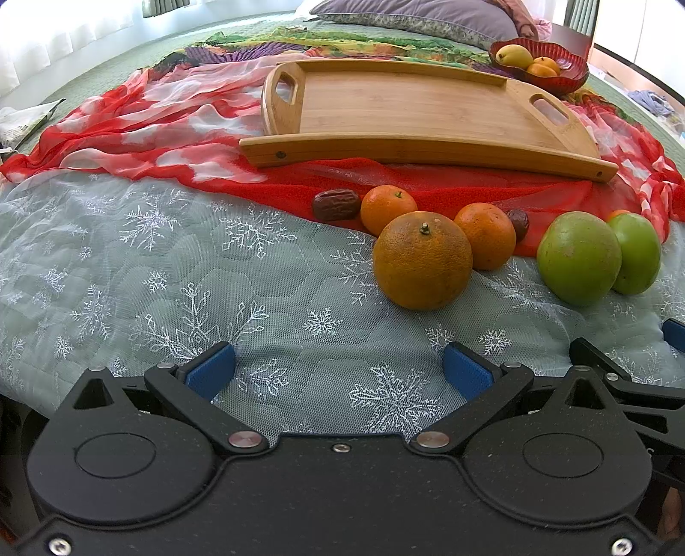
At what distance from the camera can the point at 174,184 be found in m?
0.222

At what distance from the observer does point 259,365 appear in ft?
0.453

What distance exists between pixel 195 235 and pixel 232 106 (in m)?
0.209

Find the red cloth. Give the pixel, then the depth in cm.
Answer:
(150, 141), 26.8 cm

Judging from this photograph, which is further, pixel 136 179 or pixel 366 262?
pixel 136 179

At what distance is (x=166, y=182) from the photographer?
8.89 inches

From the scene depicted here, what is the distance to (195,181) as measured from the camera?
0.213 metres

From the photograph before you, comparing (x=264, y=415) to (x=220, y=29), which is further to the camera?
(x=220, y=29)

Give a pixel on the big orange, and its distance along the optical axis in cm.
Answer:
(422, 260), 14.0 cm

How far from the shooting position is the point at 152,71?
440mm

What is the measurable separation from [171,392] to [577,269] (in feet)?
0.631

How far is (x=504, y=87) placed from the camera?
1.264ft

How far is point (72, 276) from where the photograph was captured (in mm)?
169

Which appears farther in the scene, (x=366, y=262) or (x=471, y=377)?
(x=366, y=262)

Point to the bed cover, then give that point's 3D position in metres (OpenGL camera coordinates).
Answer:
[150,278], at (-0.114, -0.006, -0.167)

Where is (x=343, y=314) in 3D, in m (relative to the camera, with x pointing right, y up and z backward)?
(0.002, -0.022, -0.156)

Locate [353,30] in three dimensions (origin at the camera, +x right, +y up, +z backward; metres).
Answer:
(0.036, 0.658, -0.700)

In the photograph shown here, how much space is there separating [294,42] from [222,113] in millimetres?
347

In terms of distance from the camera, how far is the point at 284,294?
162mm
